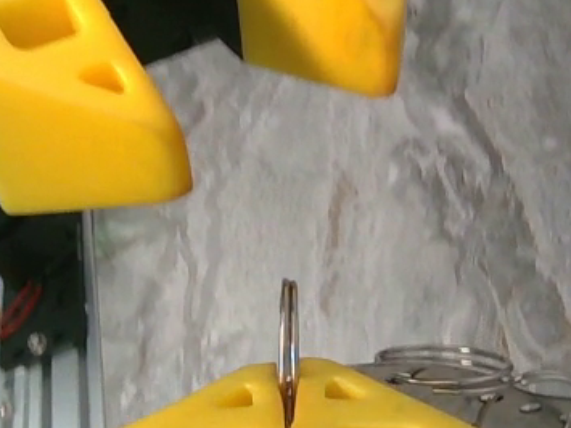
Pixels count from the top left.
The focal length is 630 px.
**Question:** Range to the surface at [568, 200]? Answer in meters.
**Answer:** Maybe 0.426 meters.

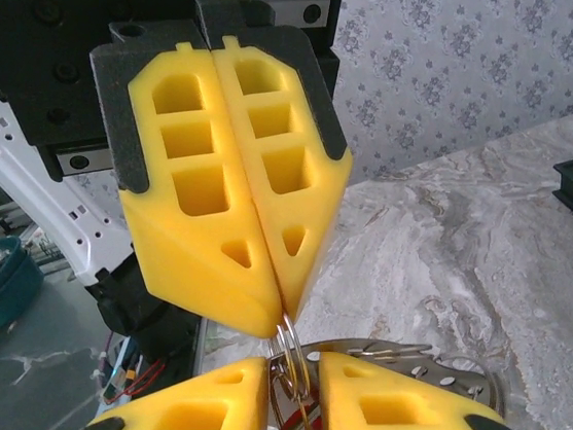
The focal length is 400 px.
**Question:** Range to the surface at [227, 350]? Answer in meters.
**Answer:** Maybe 0.479 meters.

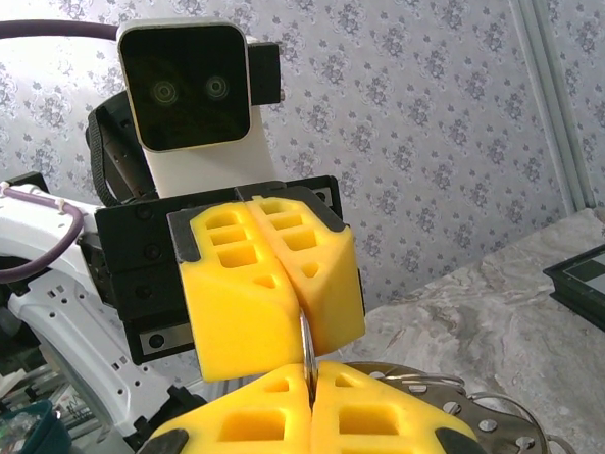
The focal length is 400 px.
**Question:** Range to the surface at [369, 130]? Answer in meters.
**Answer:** Maybe 0.728 meters.

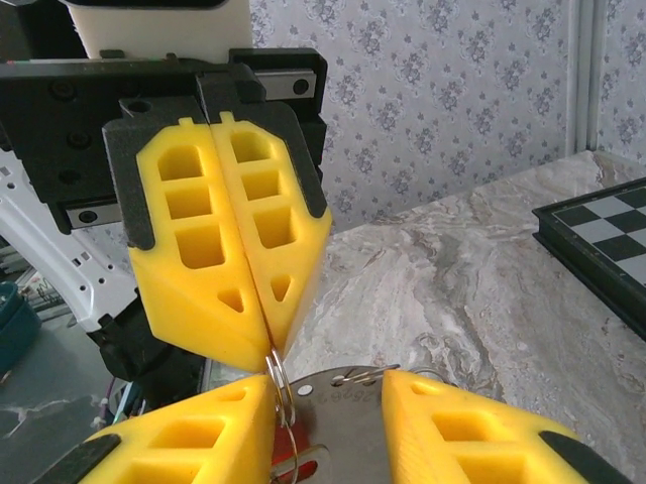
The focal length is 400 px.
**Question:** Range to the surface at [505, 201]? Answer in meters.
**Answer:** Maybe 0.655 meters.

